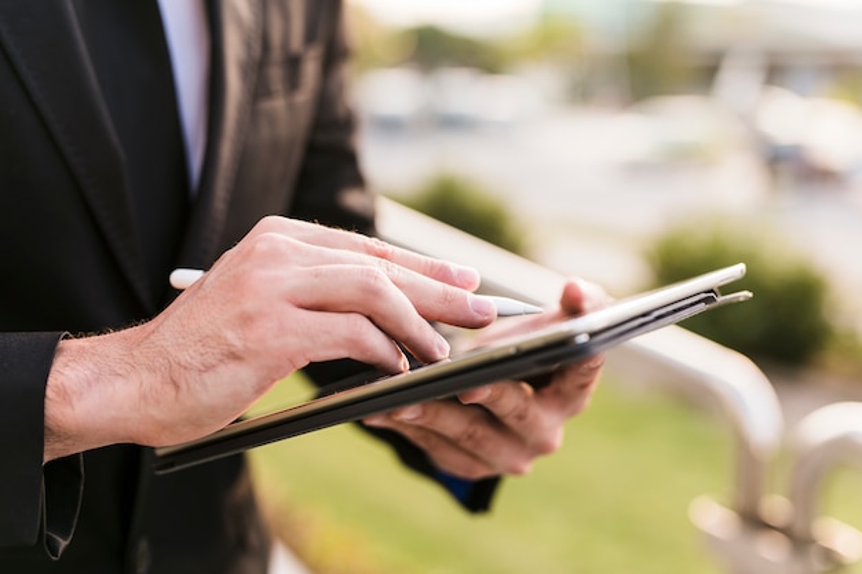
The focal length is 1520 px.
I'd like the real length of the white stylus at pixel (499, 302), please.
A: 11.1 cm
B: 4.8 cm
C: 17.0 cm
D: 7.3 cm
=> C: 17.0 cm
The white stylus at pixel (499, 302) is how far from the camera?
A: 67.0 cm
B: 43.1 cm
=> A: 67.0 cm
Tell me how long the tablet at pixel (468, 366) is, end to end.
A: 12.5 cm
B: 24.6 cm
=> B: 24.6 cm
